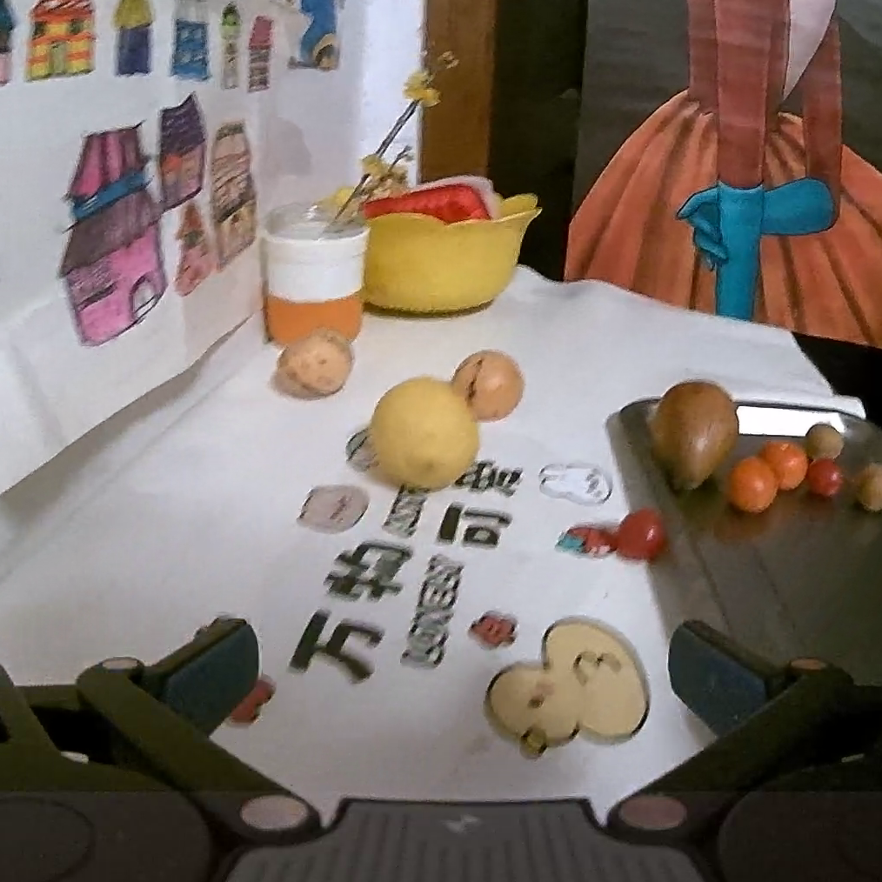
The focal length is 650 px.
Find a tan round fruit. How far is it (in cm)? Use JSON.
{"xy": [489, 378], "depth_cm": 40.0}
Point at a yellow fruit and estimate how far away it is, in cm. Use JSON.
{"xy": [421, 425], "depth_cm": 31.4}
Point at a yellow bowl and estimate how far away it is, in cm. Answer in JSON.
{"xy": [425, 264], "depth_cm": 52.6}
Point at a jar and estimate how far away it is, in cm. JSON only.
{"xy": [315, 264], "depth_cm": 45.8}
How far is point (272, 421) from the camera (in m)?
0.395
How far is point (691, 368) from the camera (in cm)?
52.1
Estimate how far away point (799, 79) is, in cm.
72.3
